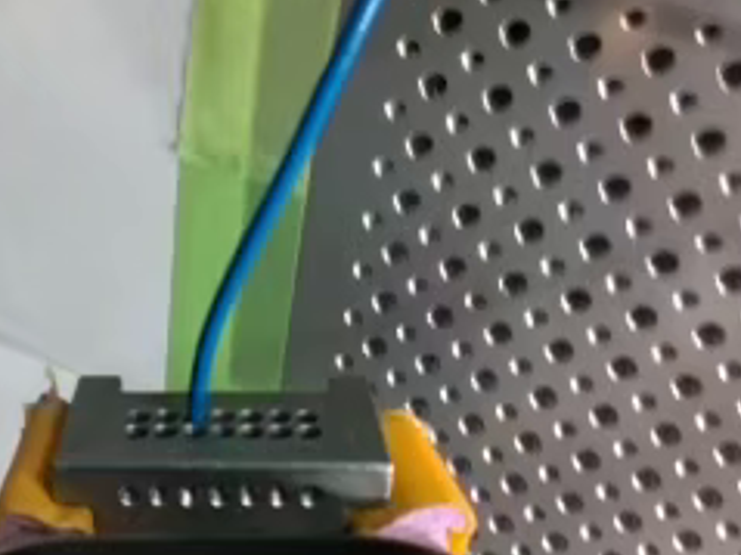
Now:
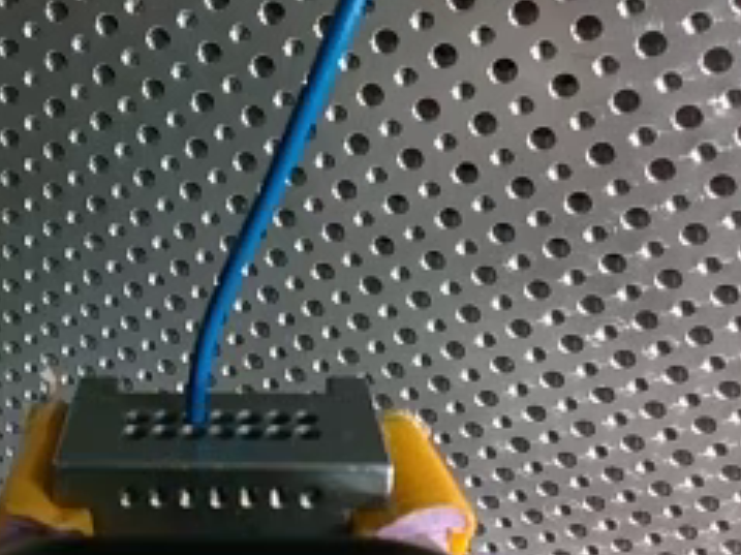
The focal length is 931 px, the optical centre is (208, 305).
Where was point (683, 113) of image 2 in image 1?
out of view
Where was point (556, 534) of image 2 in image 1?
out of view
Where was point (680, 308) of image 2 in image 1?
out of view
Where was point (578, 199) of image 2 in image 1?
out of view
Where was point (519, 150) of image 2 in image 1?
out of view
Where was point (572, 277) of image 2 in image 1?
out of view
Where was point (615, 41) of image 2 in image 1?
out of view
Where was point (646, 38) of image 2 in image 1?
out of view
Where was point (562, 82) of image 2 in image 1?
out of view
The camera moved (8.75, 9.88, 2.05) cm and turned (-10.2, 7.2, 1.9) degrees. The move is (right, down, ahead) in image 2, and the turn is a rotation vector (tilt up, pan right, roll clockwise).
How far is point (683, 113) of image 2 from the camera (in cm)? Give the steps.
Same point in image 1: out of view, so can't triangulate
Depth by eye ≈ 30.6 cm
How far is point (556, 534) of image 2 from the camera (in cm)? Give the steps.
Same point in image 1: out of view, so can't triangulate
Depth by eye ≈ 43.4 cm
